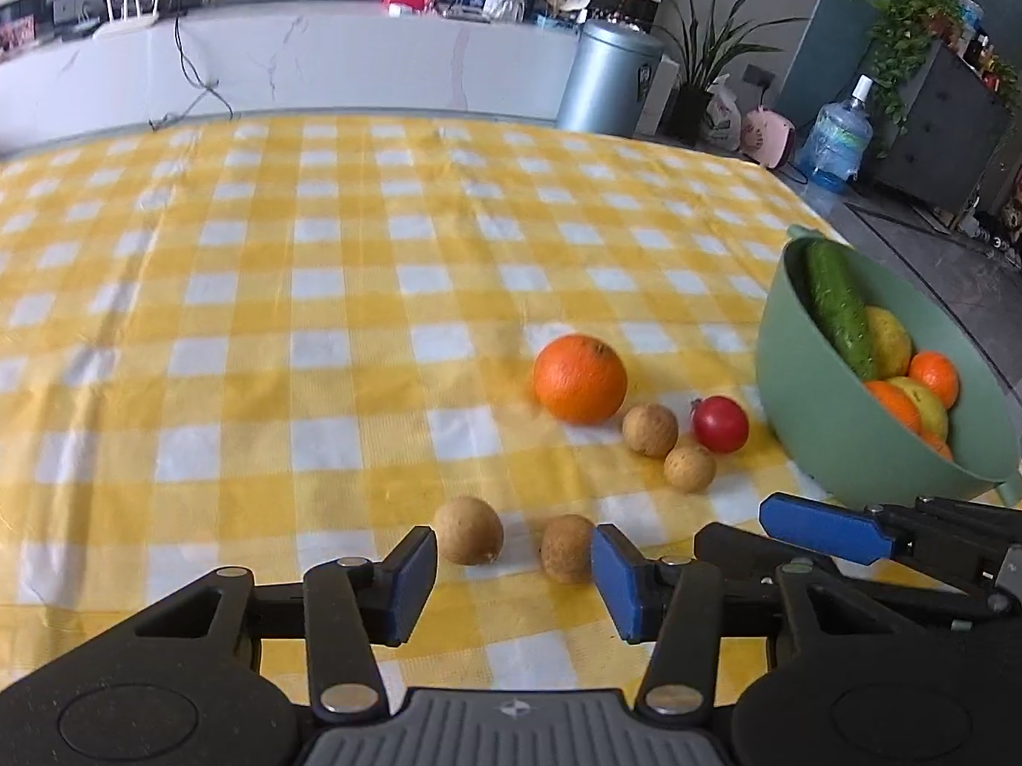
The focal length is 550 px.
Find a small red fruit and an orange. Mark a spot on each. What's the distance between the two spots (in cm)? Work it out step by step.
Small red fruit: pixel (719, 421), depth ~ 26.9 cm
Orange: pixel (578, 377), depth ~ 25.2 cm
Gap in the image plane ~ 7.8 cm
Depth gap = 26.9 - 25.2 = 1.7 cm
Distance = sqrt(gap in the image plane**2 + depth gap**2) = sqrt(7.8**2 + 1.7**2) = 8.0 cm
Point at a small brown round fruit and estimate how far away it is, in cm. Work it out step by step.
Position in the image: (467, 528)
Opposite edges: (459, 498), (477, 564)
Size in pixels = sqrt((477 - 459)**2 + (564 - 498)**2) = 68 px
Physical size ~ 2.6 cm
Depth = focal length * physical size / size in pixels = 550 * 2.6 / 68 = 21.0 cm
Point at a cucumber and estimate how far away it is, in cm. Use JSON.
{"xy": [838, 307], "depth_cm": 28.1}
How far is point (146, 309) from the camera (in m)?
0.26
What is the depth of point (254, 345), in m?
0.26
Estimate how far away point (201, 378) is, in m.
0.24
